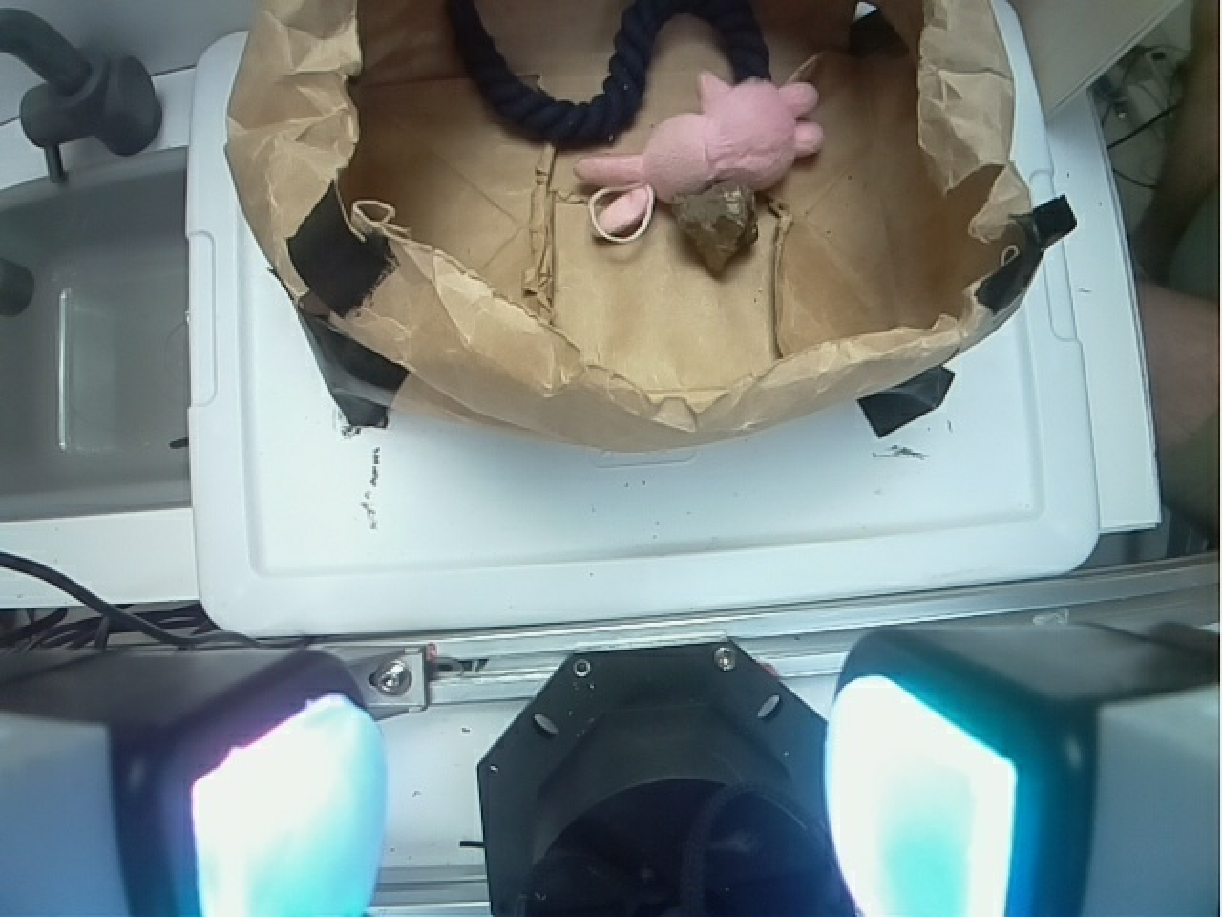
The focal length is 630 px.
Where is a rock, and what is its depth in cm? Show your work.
Pixel: (715, 222)
Edge pixels: (688, 242), (754, 209)
Size in pixels = √((754 - 688)² + (242 - 209)²) = 74 px
Actual size ≈ 3.0 cm
Distance from the camera = focal length · actual size / size in pixels = 630 · 3.0 / 74 = 25.5 cm
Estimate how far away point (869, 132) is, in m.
0.281
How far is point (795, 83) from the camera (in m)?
0.263
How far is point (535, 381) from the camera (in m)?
0.160
